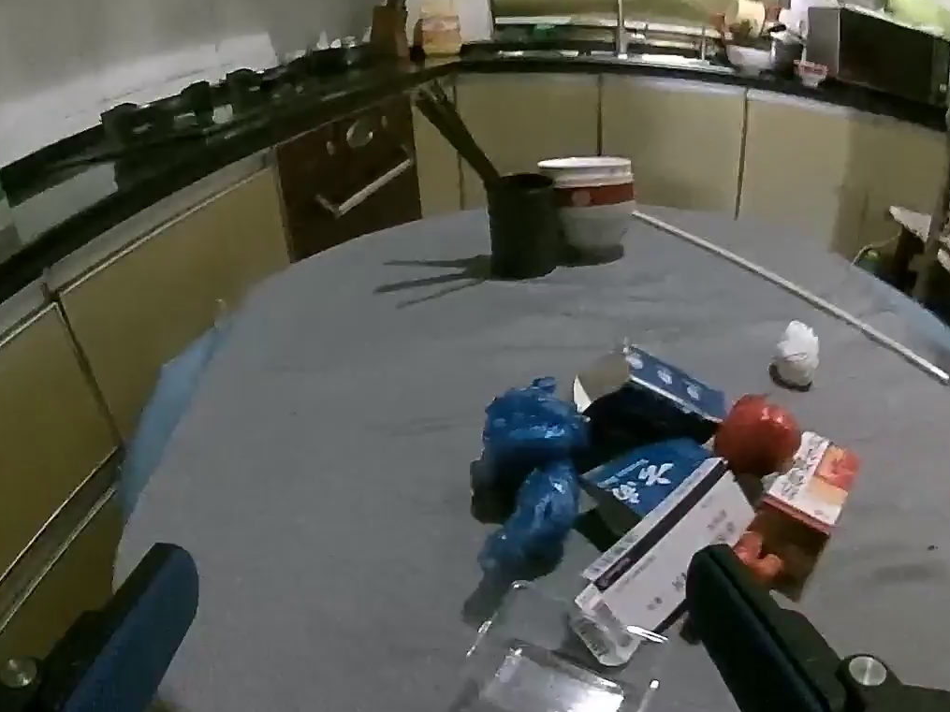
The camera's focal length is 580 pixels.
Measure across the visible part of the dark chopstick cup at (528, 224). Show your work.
Physical size: about 8.1 cm
Endpoints: (489, 227), (559, 223)
Apparent size = sqrt((559 - 489)^2 + (227 - 223)^2) = 70 px
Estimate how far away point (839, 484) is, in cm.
25.7
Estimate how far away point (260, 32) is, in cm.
153.0
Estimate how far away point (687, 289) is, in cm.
65.2
